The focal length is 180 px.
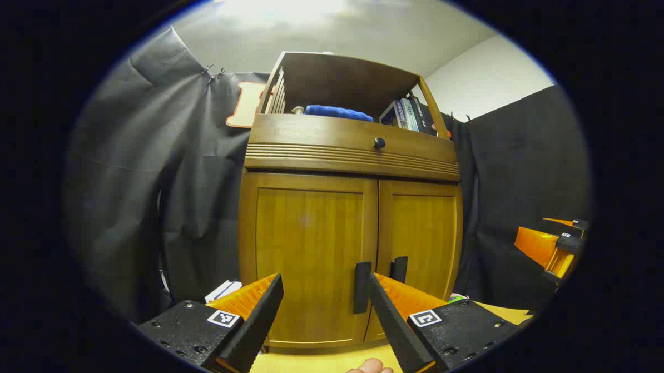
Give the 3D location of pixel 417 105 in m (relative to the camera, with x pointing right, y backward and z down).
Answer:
(0.333, -0.569, -0.359)

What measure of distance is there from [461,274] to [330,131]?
1014mm

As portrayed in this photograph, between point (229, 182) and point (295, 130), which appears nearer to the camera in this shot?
point (295, 130)

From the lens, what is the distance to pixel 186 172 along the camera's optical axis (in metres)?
0.517

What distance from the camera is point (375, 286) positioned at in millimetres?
121

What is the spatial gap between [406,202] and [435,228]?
11.2 centimetres

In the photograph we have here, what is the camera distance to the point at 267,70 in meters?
0.792

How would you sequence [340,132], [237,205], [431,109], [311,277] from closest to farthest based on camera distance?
[311,277]
[340,132]
[431,109]
[237,205]

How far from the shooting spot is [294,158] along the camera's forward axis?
1.068 ft

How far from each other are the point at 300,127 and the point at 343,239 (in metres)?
0.272

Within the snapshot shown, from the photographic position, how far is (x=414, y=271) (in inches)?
12.86

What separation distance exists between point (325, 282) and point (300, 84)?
803 mm

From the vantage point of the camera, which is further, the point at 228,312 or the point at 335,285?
the point at 335,285

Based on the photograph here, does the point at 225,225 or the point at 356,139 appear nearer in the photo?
the point at 356,139

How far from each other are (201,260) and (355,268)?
625mm

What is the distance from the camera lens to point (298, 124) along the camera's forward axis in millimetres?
351

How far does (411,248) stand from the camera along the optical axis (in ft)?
1.107

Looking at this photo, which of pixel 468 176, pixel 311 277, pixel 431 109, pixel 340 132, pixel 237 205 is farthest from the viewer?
pixel 468 176

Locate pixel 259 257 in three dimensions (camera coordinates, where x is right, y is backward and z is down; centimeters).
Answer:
(-12.9, -27.6, 14.4)

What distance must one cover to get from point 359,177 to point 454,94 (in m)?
1.843

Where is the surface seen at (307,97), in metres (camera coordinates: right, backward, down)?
(-0.112, -0.733, -0.479)

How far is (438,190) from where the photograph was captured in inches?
15.18

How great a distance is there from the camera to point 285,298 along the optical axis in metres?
0.267
